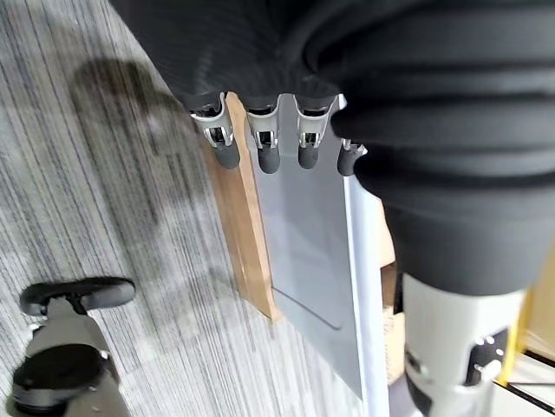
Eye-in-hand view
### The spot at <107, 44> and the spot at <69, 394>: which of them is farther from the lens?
the spot at <107, 44>

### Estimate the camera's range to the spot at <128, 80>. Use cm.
about 51.6 centimetres

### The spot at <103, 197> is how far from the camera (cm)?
about 53.0 centimetres

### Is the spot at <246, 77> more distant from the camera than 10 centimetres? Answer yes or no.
no

